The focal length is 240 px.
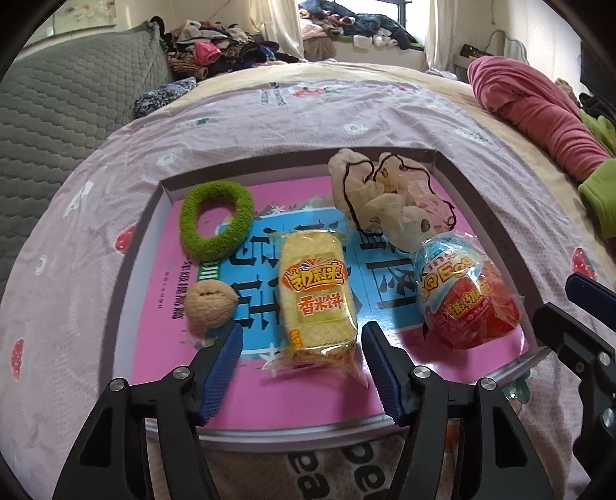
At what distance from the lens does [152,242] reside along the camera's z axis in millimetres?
185

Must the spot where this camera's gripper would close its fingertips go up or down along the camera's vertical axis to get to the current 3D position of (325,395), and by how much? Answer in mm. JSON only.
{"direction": "down", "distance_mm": 40}

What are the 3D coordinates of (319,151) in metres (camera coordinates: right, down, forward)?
(0.015, -0.111, 0.217)

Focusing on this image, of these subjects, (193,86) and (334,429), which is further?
(193,86)

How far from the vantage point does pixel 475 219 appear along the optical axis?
176mm

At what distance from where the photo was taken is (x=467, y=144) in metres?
0.28

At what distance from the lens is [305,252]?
0.14 meters

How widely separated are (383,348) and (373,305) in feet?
0.20

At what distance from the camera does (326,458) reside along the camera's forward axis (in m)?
0.10

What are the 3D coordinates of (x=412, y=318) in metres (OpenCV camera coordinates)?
(0.071, 0.036, 0.142)

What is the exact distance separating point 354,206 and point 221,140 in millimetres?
255

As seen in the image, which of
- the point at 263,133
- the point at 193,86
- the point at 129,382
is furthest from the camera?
the point at 193,86

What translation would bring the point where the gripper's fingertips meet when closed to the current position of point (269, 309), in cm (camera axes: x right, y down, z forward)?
(-2.2, -0.5, 2.2)

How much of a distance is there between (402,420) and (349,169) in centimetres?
14.0

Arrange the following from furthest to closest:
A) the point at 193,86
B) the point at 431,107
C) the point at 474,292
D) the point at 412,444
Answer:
1. the point at 193,86
2. the point at 431,107
3. the point at 474,292
4. the point at 412,444

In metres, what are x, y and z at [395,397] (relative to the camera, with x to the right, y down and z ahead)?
(0.031, 0.045, 0.067)

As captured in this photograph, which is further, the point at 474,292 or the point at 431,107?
the point at 431,107

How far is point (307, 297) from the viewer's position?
127 mm

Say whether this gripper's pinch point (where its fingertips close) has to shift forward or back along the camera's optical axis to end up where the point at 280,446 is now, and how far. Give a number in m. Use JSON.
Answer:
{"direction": "back", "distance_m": 0.042}

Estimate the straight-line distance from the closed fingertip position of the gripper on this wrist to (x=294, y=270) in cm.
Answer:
3.2

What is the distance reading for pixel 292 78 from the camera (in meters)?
0.66

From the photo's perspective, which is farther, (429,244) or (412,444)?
(429,244)

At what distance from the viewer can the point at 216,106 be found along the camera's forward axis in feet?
1.38

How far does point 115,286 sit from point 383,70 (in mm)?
1279

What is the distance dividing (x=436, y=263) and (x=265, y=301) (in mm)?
109

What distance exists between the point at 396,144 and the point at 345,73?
0.75m

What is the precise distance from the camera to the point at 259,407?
11.7 centimetres
